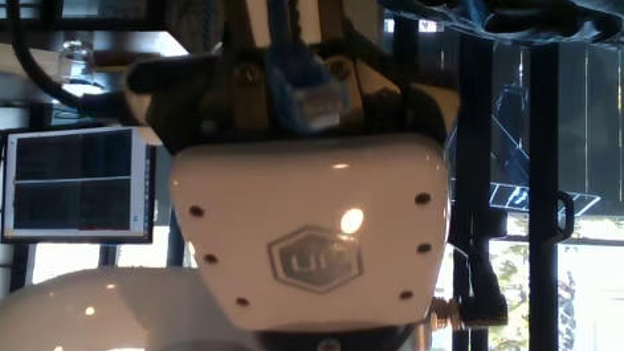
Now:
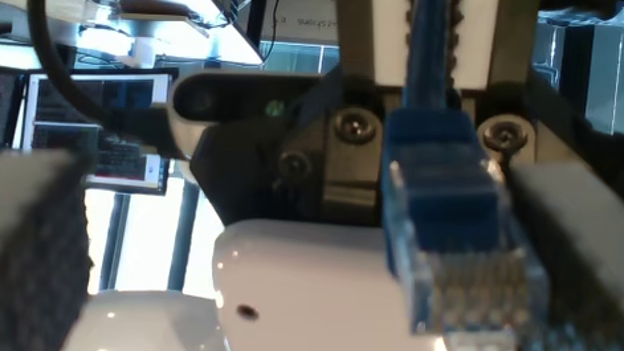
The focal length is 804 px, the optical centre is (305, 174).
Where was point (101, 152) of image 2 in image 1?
[84, 206]
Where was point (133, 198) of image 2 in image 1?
[119, 249]
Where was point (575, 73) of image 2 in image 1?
[544, 90]
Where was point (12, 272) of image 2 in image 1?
on the gripper
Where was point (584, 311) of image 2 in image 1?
on the gripper
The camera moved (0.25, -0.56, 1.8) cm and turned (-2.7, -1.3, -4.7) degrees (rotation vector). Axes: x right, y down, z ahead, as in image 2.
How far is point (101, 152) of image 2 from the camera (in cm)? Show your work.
Same point in image 1: (84, 206)
Lens distortion: small
Without the rotation = (84, 206) rotated by (2.7, 1.3, 4.7) degrees = (103, 151)
Disparity in x = 103 − 101 = 2 px, too small to triangulate
Depth ≈ 214.8 cm
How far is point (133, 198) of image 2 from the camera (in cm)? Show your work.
Same point in image 1: (119, 249)
Lens distortion: small
Without the rotation = (119, 249) rotated by (2.7, 1.3, 4.7) degrees = (135, 196)
Disparity in x = 135 − 133 = 2 px, too small to triangulate
Depth ≈ 256.6 cm
